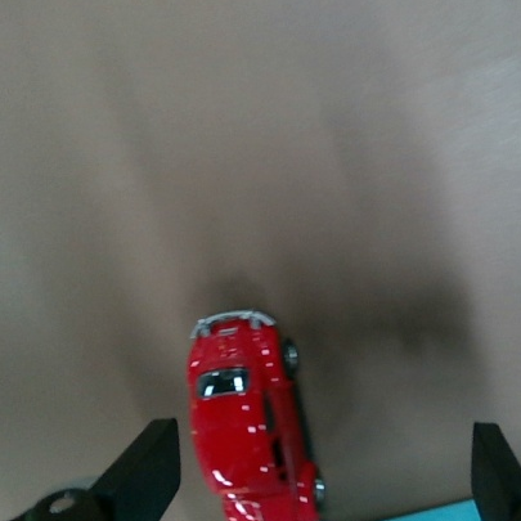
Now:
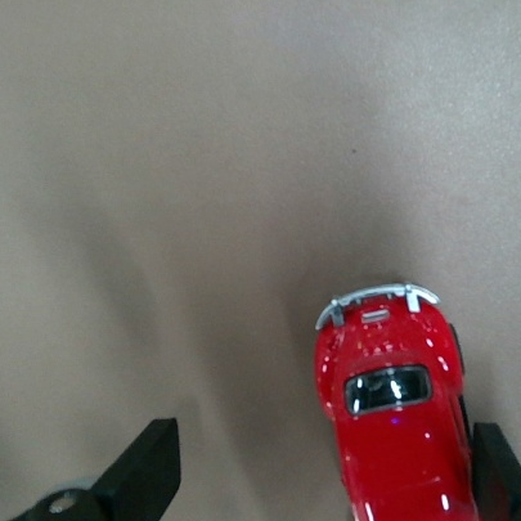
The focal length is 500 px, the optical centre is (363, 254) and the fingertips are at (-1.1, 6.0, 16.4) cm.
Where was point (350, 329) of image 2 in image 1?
[210, 340]
